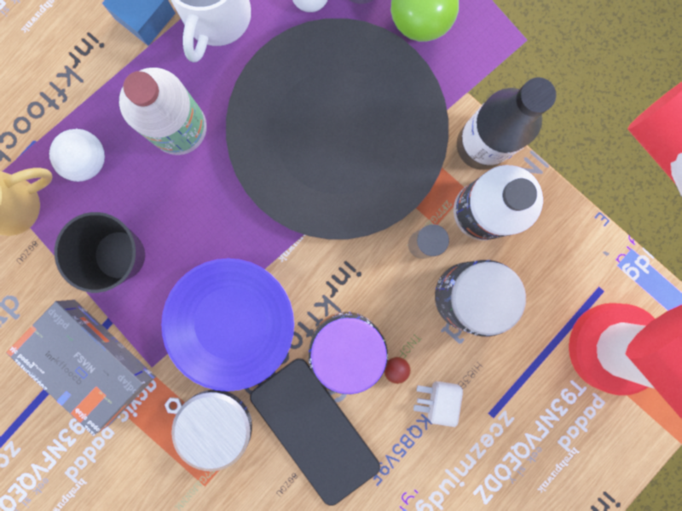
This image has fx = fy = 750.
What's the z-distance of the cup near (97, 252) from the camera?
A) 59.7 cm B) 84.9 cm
B) 84.9 cm
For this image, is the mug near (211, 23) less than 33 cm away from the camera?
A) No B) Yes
A) No
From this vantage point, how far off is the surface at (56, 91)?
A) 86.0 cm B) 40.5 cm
A) 86.0 cm
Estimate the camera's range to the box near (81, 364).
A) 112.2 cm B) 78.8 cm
B) 78.8 cm
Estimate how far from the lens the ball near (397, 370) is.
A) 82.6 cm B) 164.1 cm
A) 82.6 cm
